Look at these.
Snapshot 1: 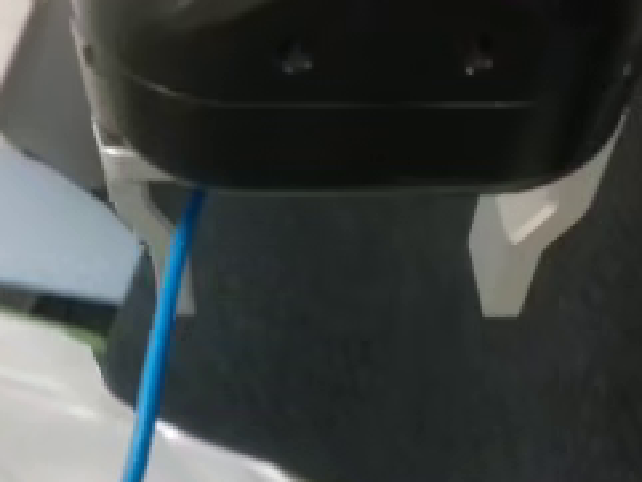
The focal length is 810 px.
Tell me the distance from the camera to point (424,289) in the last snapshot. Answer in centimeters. 74.9 cm
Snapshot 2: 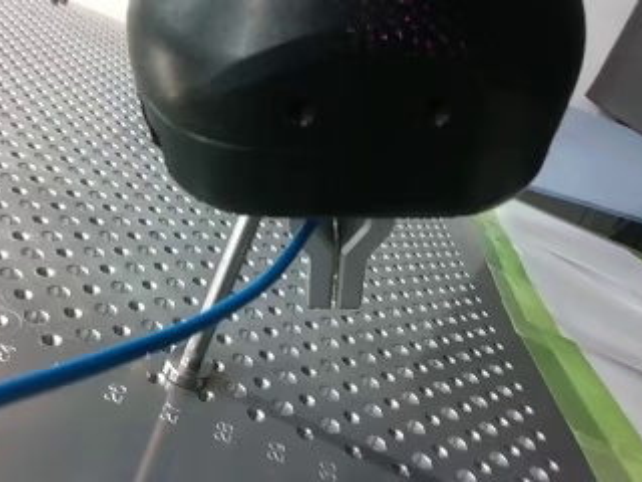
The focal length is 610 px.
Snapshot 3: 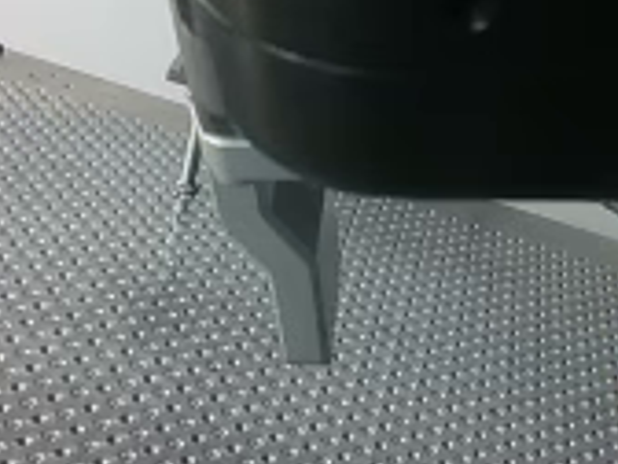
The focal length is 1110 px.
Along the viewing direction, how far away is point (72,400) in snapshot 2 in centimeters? 19.5 cm
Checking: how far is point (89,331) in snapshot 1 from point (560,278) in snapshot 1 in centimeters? 58.4 cm
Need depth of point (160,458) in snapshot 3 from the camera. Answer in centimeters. 60.6 cm
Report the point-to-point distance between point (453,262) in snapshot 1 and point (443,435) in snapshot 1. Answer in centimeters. 15.2 cm
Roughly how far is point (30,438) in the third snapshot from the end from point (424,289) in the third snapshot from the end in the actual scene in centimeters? 36.3 cm
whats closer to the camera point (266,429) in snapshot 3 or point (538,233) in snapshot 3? Point (266,429) in snapshot 3
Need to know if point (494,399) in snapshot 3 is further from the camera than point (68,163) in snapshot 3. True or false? False
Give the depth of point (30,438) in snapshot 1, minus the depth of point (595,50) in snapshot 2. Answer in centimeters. -83.9 cm
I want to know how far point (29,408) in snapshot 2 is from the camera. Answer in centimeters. 18.5 cm
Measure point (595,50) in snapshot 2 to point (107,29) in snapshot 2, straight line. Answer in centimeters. 113.4 cm
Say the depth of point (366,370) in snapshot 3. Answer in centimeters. 72.4 cm
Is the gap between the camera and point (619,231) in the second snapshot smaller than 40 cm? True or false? False
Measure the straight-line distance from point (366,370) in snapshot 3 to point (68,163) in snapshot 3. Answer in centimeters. 29.8 cm
